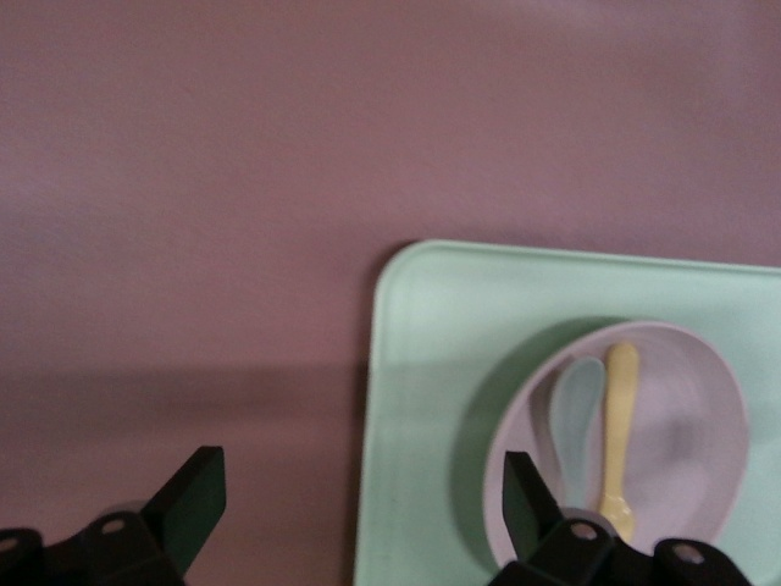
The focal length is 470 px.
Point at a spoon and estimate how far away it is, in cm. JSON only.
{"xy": [579, 390], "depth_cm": 29.4}
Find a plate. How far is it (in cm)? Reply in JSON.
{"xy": [687, 452], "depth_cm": 32.9}
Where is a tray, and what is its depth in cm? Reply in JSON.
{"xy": [470, 316], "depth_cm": 28.1}
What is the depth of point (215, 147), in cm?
23.0
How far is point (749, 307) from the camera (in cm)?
34.0
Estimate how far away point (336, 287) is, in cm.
25.6
